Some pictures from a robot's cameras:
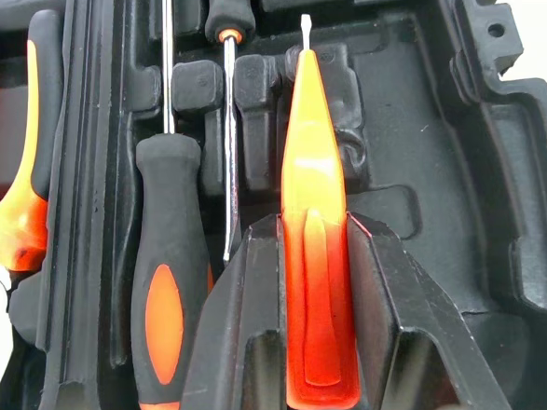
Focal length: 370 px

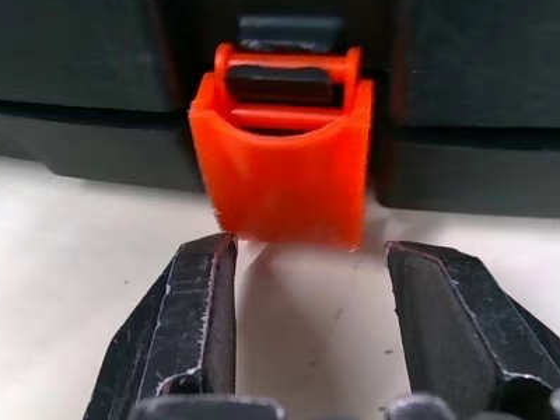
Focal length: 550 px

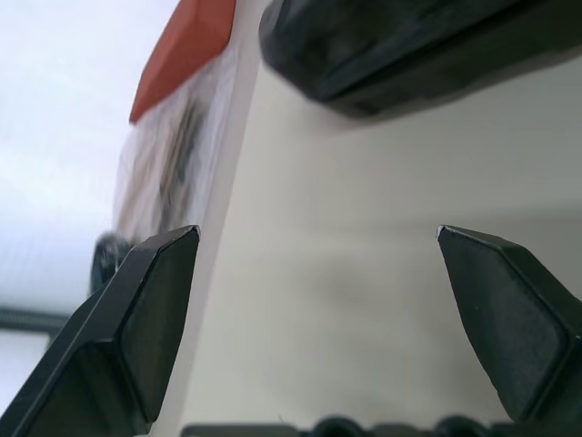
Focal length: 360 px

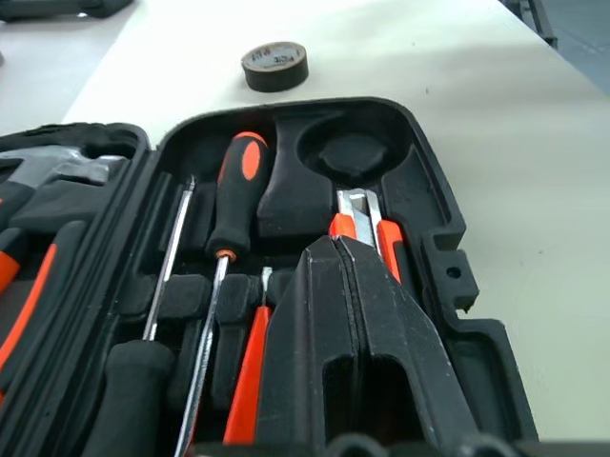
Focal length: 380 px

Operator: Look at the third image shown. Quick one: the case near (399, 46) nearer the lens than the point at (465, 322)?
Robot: no
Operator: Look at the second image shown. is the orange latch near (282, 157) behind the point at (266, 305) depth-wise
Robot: no
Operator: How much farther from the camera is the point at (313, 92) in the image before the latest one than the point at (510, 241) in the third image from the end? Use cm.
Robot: 6.2
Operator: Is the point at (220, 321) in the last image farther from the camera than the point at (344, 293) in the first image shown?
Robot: yes
